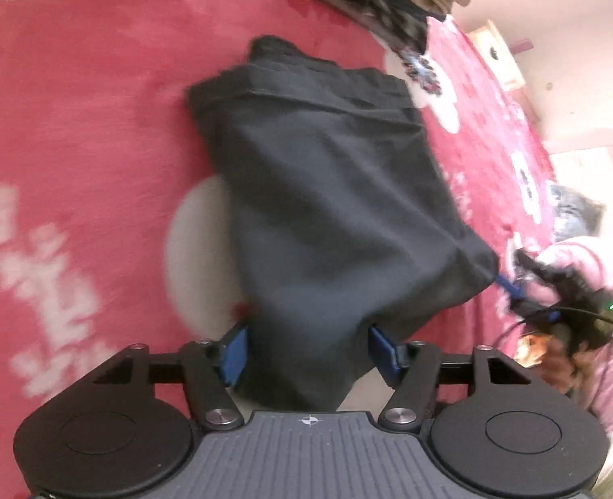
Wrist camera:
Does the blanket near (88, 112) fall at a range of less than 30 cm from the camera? yep
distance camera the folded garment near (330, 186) 16.9 cm
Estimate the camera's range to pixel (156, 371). 8.0 cm
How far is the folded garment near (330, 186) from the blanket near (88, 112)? 15.7 cm
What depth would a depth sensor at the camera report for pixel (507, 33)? 118.4 cm
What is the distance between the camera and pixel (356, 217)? 17.3 cm
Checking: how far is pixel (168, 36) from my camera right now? 16.7 cm
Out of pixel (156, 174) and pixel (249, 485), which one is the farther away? pixel (156, 174)
